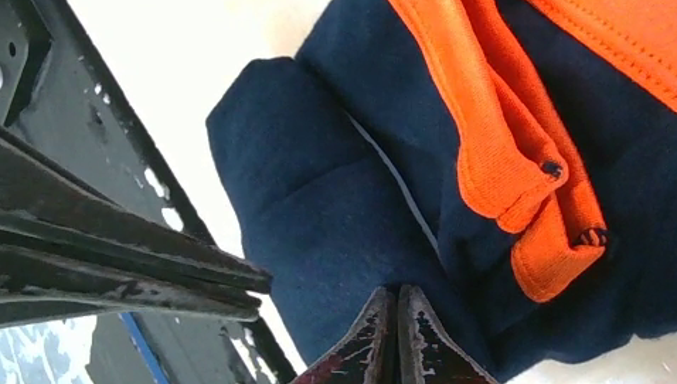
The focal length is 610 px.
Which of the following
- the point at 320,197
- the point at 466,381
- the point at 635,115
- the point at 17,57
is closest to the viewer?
the point at 466,381

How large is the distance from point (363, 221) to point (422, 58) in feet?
0.132

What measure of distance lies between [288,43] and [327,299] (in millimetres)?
83

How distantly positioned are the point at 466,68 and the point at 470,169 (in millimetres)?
19

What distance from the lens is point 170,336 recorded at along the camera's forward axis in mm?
260

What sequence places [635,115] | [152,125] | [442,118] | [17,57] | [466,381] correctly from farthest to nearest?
[17,57] → [152,125] → [442,118] → [635,115] → [466,381]

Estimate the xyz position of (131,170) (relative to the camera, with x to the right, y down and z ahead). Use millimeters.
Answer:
(-82, -8, 258)

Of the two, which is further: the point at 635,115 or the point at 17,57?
the point at 17,57

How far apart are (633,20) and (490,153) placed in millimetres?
34

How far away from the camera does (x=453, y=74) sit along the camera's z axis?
0.380 ft

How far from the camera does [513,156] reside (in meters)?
0.107

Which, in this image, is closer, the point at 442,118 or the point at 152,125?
the point at 442,118

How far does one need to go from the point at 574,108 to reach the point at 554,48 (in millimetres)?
12

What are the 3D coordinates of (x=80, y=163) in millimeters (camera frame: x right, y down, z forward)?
(-112, -12, 284)

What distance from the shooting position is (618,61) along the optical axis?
0.106 m

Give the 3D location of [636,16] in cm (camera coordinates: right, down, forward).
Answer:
(5.3, -3.1, 10.4)

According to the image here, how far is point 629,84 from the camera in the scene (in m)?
0.106

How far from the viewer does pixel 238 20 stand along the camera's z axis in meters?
0.203

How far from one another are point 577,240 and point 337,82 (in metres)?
0.069

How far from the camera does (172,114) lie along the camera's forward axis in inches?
9.29

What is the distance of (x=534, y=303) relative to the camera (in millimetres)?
124

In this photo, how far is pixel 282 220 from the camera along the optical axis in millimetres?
153

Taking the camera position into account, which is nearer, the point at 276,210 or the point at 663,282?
the point at 663,282
